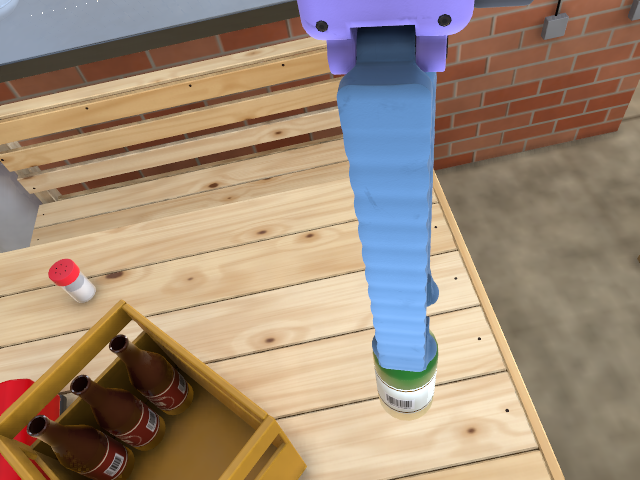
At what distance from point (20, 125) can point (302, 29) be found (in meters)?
0.860

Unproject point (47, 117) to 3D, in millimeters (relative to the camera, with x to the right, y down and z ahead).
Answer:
(-749, -336, 1391)

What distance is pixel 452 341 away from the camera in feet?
2.871

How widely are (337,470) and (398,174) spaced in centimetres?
68.5

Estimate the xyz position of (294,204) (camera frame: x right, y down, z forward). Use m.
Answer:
(-0.056, -0.078, 1.111)

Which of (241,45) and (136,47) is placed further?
(241,45)

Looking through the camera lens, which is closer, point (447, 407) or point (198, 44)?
point (447, 407)

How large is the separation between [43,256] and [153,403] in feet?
1.685

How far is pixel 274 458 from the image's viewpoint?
657 mm

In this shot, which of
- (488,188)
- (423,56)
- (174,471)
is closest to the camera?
(423,56)

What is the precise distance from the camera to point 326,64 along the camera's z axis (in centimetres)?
140.1

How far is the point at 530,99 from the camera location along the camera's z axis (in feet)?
6.384

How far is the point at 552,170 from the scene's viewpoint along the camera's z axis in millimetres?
2093

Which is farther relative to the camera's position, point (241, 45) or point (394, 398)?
point (241, 45)

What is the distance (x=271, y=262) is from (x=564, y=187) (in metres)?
1.498

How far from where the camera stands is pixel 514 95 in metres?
1.917

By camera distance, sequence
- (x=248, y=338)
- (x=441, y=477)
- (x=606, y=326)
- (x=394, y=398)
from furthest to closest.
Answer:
(x=606, y=326)
(x=248, y=338)
(x=441, y=477)
(x=394, y=398)

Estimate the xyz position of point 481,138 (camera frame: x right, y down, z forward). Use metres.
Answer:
(0.660, -0.415, 2.068)

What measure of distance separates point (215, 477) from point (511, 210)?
5.246 ft

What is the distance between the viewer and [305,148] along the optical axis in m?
1.619

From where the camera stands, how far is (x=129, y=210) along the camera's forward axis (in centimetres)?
156.4

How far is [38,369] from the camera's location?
0.956 m

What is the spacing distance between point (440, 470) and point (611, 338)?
1174 millimetres
